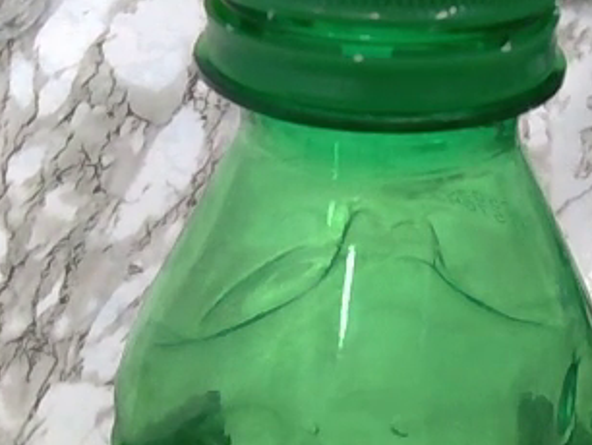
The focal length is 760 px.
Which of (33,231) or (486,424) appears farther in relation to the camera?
(33,231)

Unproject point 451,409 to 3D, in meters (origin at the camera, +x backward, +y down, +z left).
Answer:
(-0.067, 0.017, -0.014)

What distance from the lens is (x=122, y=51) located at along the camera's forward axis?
0.400m

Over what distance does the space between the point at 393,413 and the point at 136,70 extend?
0.352 meters

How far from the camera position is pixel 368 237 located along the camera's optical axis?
0.067 metres

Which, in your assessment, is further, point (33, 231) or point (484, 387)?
point (33, 231)

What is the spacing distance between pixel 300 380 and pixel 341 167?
0.064ft

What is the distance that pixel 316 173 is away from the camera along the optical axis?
6.9 cm

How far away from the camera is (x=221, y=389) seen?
0.239 feet

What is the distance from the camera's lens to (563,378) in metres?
0.074

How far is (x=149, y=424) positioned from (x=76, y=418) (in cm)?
27.6

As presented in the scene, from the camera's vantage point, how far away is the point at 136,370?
0.280ft

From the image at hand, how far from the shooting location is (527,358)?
0.232 feet

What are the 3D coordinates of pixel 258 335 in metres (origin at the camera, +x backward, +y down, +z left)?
(-0.070, 0.010, 0.003)

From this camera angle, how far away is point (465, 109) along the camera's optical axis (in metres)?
0.063

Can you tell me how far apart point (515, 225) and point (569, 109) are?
0.351 m

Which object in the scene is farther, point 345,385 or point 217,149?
point 217,149
